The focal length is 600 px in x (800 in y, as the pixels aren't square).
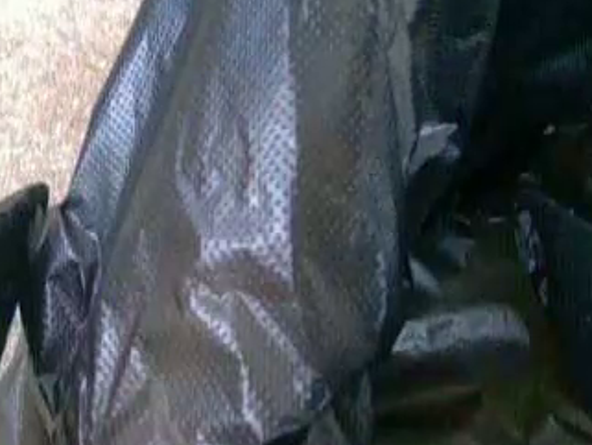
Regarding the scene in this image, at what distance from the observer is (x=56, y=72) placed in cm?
34.2

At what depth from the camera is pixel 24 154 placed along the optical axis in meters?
0.32

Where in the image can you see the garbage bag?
[273, 240]

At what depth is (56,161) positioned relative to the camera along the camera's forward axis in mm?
330

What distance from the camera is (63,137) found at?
0.34m

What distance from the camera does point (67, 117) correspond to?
33.9 centimetres

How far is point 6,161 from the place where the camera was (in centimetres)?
31.6

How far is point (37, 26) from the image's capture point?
13.53 inches
